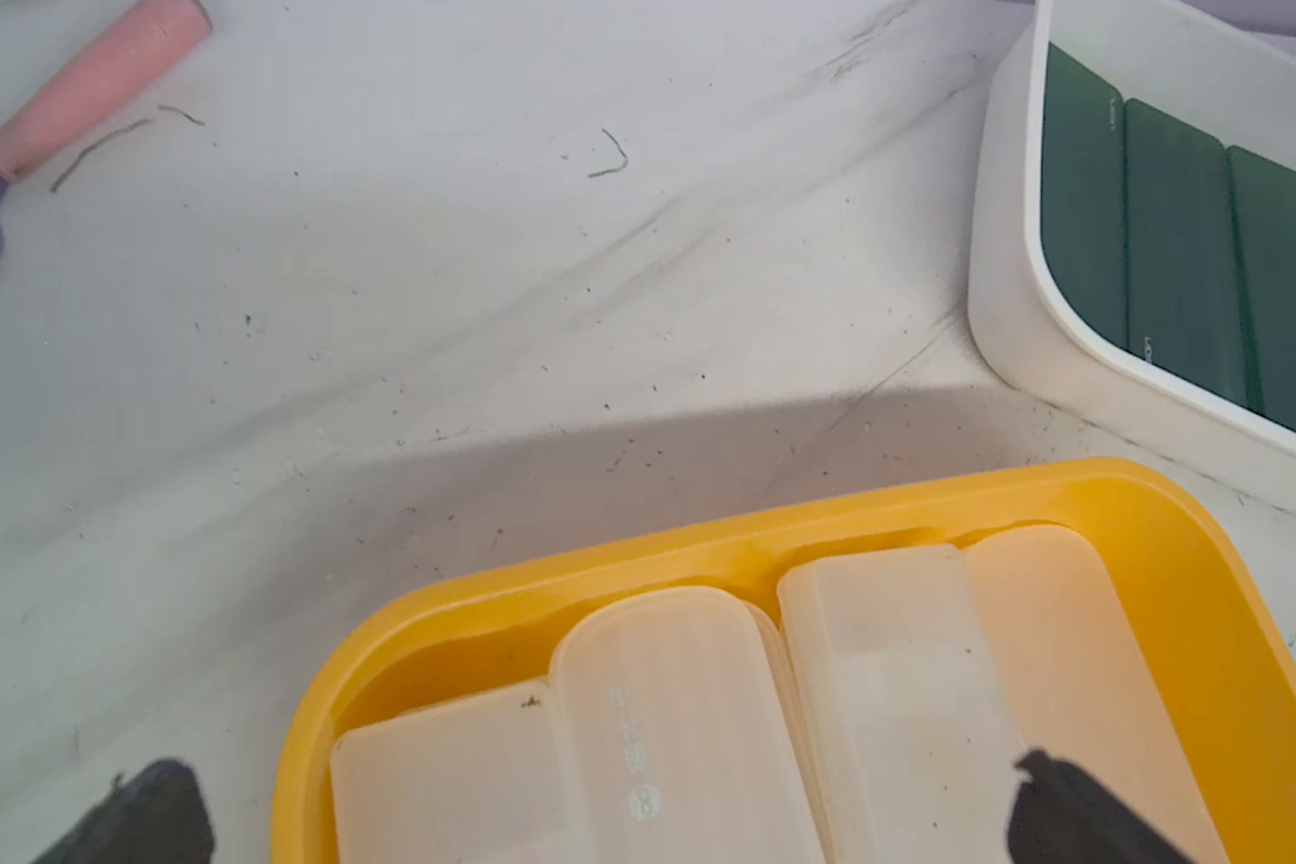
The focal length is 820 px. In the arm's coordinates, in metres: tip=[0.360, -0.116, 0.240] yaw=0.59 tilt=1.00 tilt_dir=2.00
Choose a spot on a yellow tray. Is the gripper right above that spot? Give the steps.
Yellow tray: pixel (468, 637)
Where the gripper would land: (486, 825)
Offset right in the image ≈ -0.009 m
Offset up in the image ≈ 0.047 m
Image right, in the arm's axes = (cos(yaw), sin(yaw)) = (cos(0.59), sin(0.59)) = (0.831, 0.556)
Image up, in the arm's axes = (-sin(yaw), cos(yaw)) = (-0.556, 0.831)
Move = offset right × image right + offset up × image up = -0.009 × (0.831, 0.556) + 0.047 × (-0.556, 0.831) = (-0.034, 0.034) m
Goal = tip + move = (0.360, -0.116) + (-0.034, 0.034) = (0.326, -0.082) m
Distance to move = √((-0.034)² + 0.034²) = 0.048 m
Lined up (within 0.02 m)? 0.048 ≥ 0.02, so no
